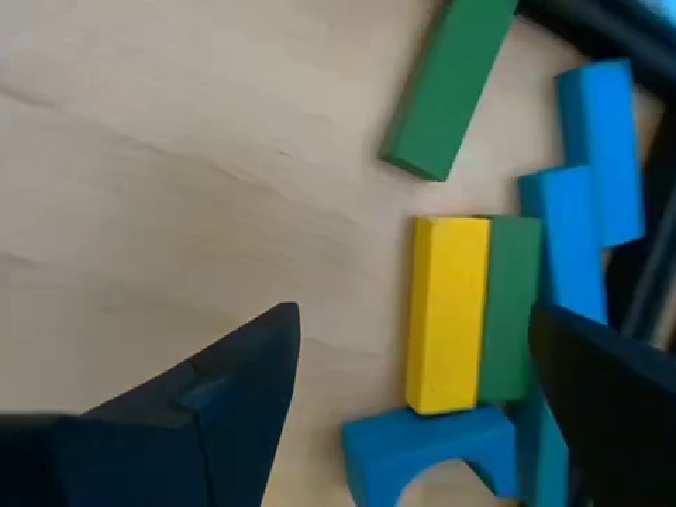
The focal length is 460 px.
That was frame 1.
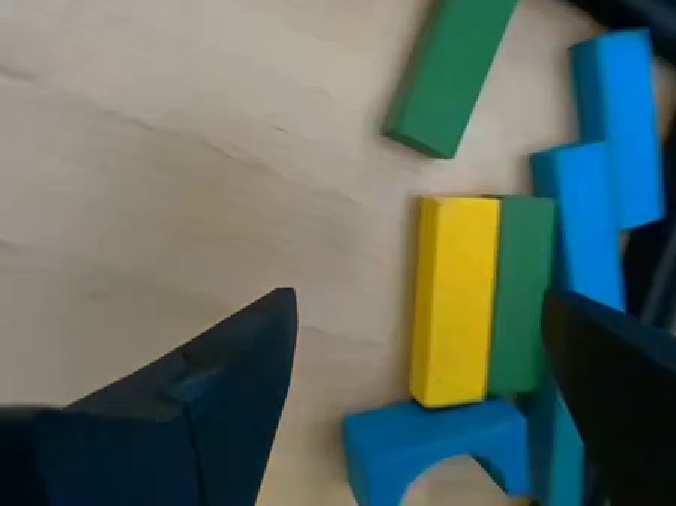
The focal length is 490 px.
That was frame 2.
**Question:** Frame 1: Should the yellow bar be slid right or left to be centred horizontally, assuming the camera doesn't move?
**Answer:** left

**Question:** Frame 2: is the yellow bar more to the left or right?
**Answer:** right

